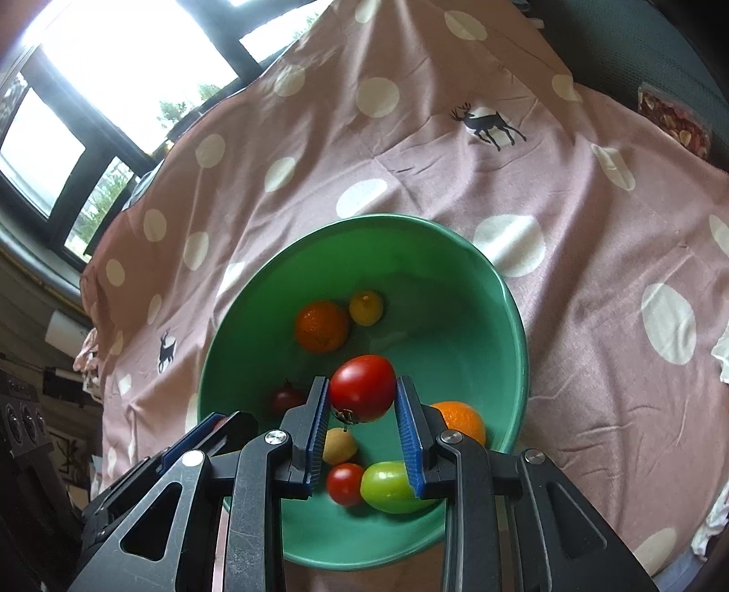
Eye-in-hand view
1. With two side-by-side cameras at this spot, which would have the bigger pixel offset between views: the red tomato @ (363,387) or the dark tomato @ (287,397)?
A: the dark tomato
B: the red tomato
B
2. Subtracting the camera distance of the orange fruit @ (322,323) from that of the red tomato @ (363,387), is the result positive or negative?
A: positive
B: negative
B
